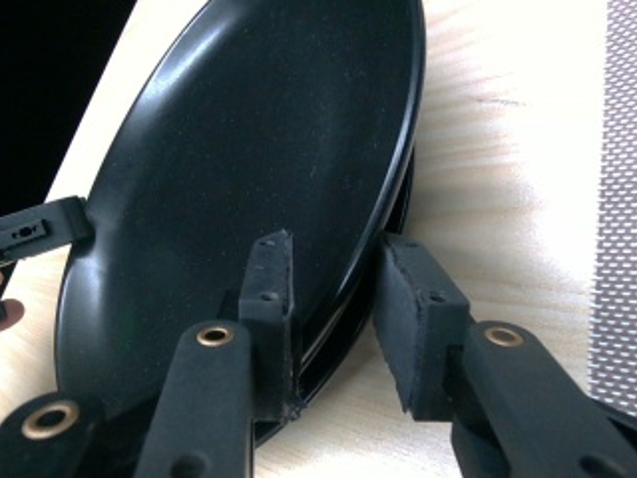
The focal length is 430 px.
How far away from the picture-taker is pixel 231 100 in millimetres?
216

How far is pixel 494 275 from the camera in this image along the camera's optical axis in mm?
135

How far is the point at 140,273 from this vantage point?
0.707ft

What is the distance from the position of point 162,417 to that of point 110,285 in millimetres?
194

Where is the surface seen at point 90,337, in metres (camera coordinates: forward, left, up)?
(0.210, 0.114, -0.049)

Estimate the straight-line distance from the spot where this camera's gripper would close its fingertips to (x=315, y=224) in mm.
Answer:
39

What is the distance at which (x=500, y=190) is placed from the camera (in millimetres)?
145

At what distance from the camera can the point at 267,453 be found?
0.160m

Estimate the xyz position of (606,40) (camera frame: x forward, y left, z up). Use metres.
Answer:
(0.142, -0.092, 0.063)

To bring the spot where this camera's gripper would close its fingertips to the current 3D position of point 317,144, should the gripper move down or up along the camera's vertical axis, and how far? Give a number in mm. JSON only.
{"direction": "up", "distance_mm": 43}

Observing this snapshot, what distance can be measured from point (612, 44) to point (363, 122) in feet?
0.269

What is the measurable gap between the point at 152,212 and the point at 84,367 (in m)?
0.084

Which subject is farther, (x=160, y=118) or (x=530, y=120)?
(x=160, y=118)

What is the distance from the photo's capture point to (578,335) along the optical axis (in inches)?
4.58

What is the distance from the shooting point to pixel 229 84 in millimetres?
219

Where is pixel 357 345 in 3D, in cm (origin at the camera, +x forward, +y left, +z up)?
(15.5, -1.4, -3.8)

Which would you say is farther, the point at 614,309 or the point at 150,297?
the point at 150,297

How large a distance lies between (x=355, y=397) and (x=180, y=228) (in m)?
0.118

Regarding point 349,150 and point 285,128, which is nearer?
point 349,150

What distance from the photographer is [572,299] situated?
120 millimetres

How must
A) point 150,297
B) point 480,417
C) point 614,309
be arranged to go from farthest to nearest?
point 150,297 → point 614,309 → point 480,417

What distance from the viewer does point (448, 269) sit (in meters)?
0.145

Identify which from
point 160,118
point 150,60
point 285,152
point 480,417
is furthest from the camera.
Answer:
point 150,60

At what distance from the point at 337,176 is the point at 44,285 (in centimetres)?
32.9

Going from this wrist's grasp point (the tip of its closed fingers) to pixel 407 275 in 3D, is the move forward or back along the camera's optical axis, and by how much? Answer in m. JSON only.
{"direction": "back", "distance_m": 0.032}

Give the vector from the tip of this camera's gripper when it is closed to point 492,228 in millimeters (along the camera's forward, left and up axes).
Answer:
(29, -52, 10)
